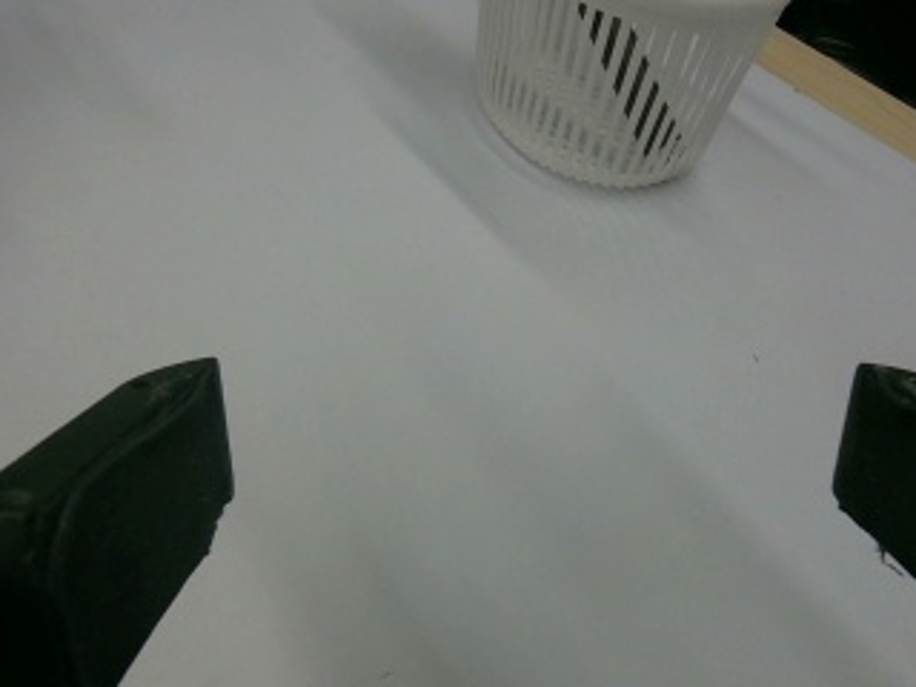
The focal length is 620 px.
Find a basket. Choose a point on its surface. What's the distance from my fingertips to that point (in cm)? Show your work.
Where the fingertips would meet: pixel (526, 379), depth ≈ 11.2 cm
Basket: pixel (611, 75), depth ≈ 24.3 cm
Forward = object depth - fingertip depth = 24.3 - 11.2 = 13.1 cm
Right of the fingertips ≈ 4.4 cm
Down from the fingertips ≈ -11.1 cm
Distance = √(forward² + right² + down²) = √(13.1² + 4.4² + (-11.1)²) = 17.7 cm
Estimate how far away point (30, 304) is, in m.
0.227
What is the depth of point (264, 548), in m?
0.185
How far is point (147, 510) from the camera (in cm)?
6.7
